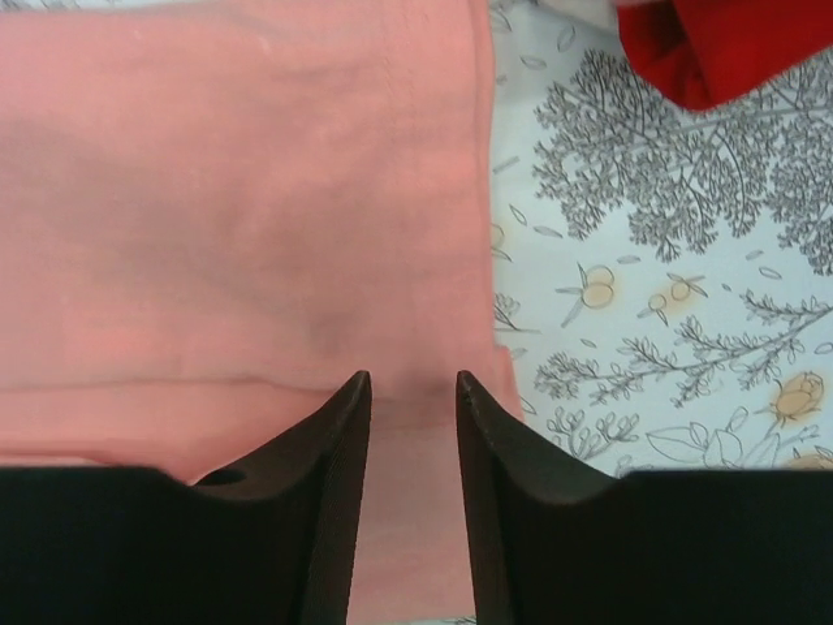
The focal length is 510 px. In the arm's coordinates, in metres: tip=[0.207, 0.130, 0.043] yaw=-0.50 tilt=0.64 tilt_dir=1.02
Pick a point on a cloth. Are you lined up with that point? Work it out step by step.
Cloth: pixel (244, 192)
Going straight down, the gripper lands at: (410, 351)
Gap right in the picture ≈ -0.053 m
Gap up in the picture ≈ 0.055 m
Picture right, in the arm's axes = (cos(yaw), sin(yaw)) = (cos(-0.50), sin(-0.50)) = (0.878, -0.479)
Picture up, in the arm's axes = (-sin(yaw), cos(yaw)) = (0.479, 0.878)
Move = gap right * picture right + gap up * picture up = -0.053 * (0.878, -0.479) + 0.055 * (0.479, 0.878) = (-0.020, 0.074) m
New position = tip + move = (0.207, 0.130) + (-0.020, 0.074) = (0.187, 0.204) m
Distance to move = sqrt((-0.020)^2 + 0.074^2) = 0.077 m
Lined up (within 0.02 m)? 0.077 >= 0.02, so no
